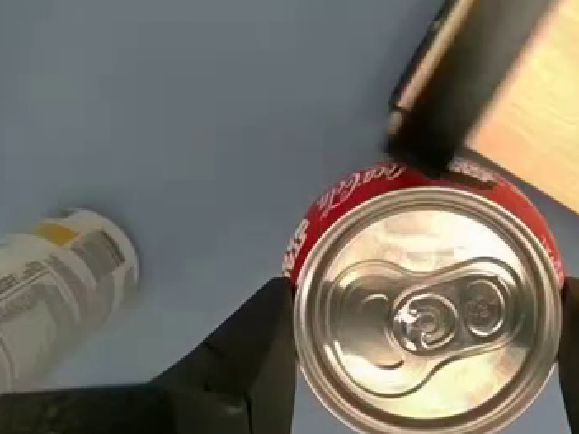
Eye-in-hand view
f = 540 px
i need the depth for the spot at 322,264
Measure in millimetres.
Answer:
99 mm
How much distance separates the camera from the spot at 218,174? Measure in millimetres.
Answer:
260 mm
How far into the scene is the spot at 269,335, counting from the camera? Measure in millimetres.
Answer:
79 mm
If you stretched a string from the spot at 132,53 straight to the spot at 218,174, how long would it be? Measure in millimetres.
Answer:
64 mm
